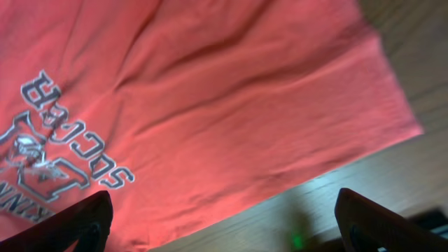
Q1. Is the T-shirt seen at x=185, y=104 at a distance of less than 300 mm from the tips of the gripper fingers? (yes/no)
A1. Yes

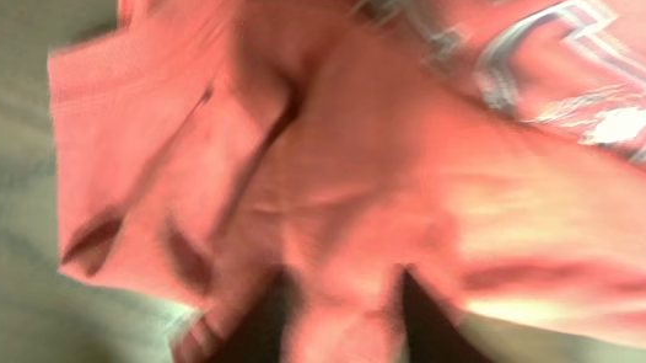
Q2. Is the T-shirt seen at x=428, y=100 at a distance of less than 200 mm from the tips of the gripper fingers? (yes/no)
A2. Yes

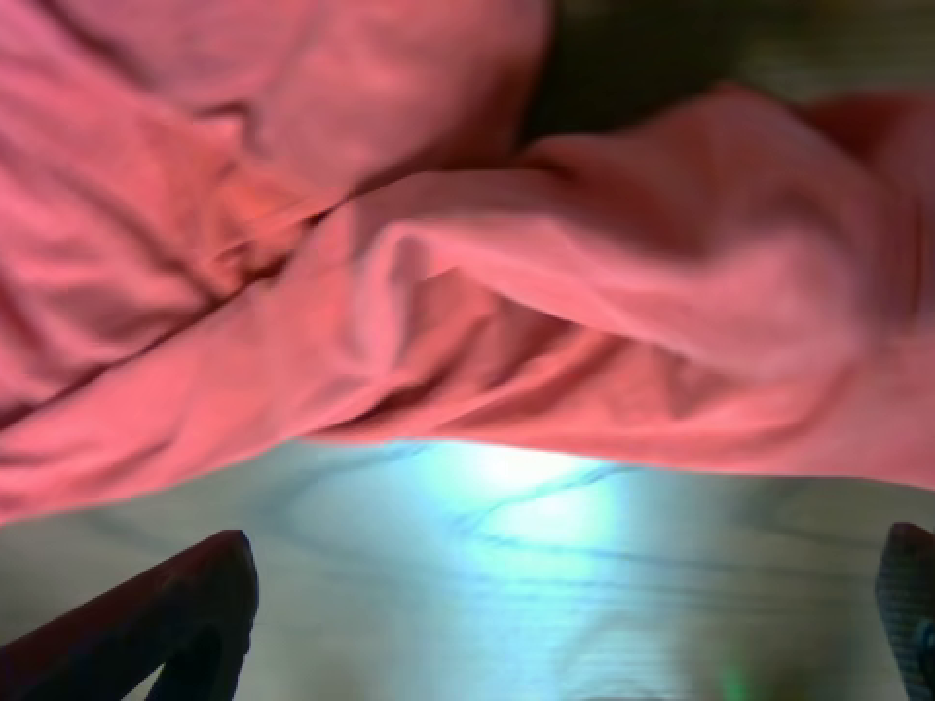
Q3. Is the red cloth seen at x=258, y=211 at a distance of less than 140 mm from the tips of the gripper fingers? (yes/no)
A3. No

